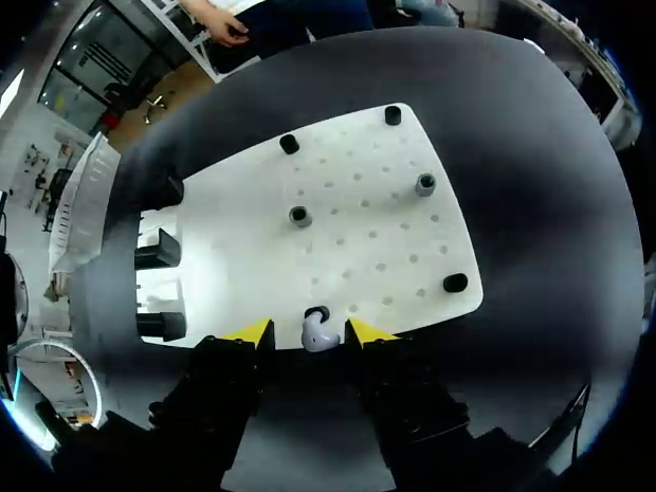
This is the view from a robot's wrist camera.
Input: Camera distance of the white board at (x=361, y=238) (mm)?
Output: Estimated at 132 mm.
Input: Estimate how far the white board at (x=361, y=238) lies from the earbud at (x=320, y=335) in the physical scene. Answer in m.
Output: Straight line: 0.062 m.
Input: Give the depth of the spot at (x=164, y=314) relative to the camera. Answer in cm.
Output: Around 12.2 cm.
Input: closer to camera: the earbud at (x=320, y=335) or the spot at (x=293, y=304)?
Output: I'd say the earbud at (x=320, y=335).
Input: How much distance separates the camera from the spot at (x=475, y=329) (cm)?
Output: The spot at (x=475, y=329) sits about 10.9 cm away.
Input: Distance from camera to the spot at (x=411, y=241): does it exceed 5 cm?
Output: yes
